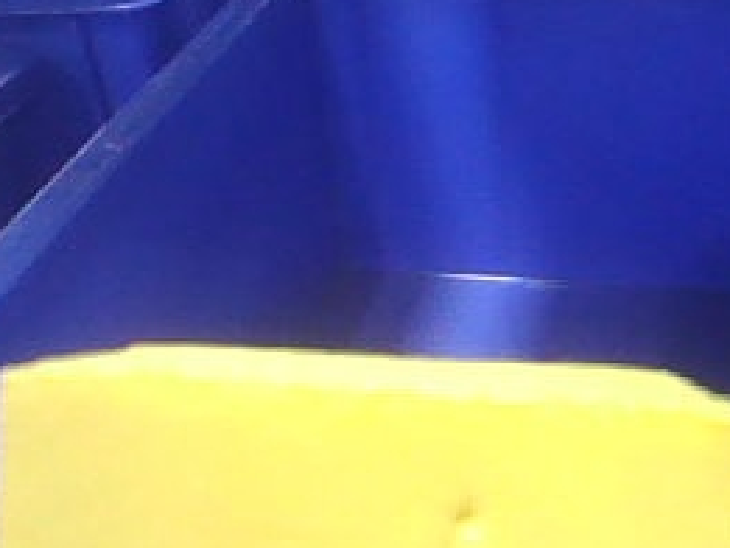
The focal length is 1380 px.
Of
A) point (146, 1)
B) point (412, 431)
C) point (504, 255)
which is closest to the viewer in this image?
point (412, 431)

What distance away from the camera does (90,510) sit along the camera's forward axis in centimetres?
8.3

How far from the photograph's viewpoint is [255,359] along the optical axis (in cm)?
8.8

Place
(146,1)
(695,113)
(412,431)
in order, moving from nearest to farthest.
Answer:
(412,431)
(146,1)
(695,113)

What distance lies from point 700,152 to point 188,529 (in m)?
0.604

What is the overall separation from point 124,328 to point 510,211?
0.273 m

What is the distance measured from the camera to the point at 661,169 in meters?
0.666

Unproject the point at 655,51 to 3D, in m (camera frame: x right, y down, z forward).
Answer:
(0.133, -0.102, 0.641)

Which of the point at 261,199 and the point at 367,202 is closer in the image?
the point at 261,199

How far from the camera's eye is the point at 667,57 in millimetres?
640

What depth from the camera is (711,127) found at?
2.133 feet

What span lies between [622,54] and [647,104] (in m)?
0.027

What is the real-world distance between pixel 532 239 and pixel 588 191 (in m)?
0.039

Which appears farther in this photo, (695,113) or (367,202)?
(367,202)

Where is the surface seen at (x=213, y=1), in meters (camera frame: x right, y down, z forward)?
(-0.068, -0.124, 0.635)

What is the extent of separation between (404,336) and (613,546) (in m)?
0.588

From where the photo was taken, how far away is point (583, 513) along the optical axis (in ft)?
0.268

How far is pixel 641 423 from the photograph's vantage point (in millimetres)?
81

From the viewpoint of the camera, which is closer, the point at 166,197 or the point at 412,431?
the point at 412,431

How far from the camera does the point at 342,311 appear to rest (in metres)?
0.691

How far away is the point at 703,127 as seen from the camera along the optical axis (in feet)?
2.136

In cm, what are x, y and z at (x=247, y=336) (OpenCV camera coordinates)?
(-5.0, 2.7, 59.0)

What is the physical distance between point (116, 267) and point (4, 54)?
0.160 metres
